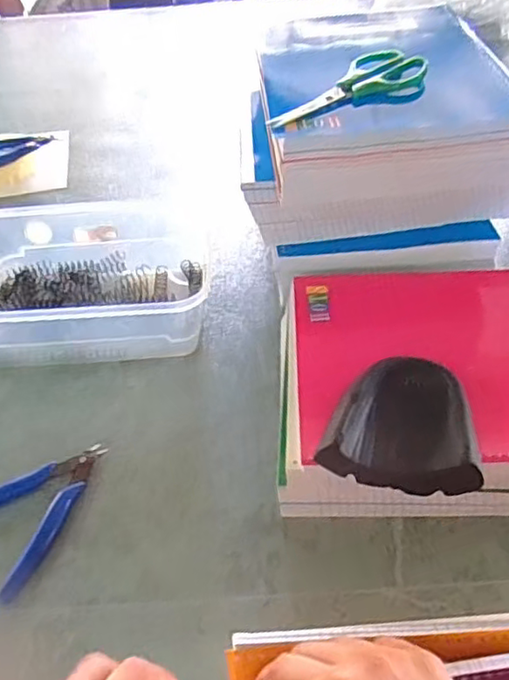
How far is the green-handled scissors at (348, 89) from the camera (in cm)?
50.7
